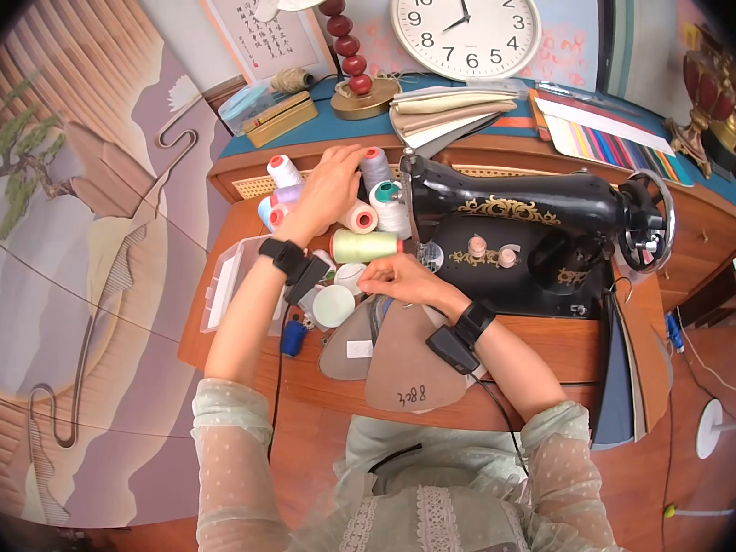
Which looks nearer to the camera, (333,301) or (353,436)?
(333,301)

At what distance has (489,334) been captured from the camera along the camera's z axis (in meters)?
0.312

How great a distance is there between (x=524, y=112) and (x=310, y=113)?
44.0 centimetres

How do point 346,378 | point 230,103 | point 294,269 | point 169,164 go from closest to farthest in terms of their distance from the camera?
point 294,269
point 346,378
point 230,103
point 169,164

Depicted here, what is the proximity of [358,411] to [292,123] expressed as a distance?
0.568 m

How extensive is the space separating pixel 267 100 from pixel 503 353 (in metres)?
0.786

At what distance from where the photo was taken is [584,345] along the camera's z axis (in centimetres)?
31.6

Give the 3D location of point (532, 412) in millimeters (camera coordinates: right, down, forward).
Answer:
(193, 157, 261)

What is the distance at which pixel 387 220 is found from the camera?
426mm

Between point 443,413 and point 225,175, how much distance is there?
678 millimetres

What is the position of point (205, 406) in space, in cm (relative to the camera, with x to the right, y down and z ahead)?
(-15.6, 12.4, 21.7)

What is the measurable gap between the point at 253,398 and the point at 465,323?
259 millimetres

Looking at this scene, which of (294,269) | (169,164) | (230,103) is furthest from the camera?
(169,164)

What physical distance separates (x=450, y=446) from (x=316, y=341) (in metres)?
0.397

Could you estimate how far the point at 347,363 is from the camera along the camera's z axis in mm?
397

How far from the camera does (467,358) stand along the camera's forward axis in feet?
1.044

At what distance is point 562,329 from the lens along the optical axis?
338 millimetres

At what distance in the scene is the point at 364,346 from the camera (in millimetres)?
403

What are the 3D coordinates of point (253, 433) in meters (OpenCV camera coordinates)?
(-0.107, 0.147, 0.221)

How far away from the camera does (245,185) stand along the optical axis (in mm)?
630

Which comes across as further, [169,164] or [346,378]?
[169,164]

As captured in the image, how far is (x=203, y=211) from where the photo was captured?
3.236ft
